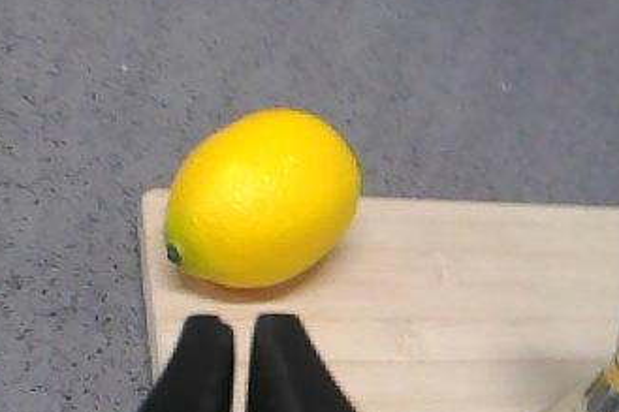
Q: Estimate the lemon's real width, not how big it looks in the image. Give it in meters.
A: Approximately 0.075 meters.
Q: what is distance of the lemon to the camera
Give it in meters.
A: 0.345 meters from the camera.
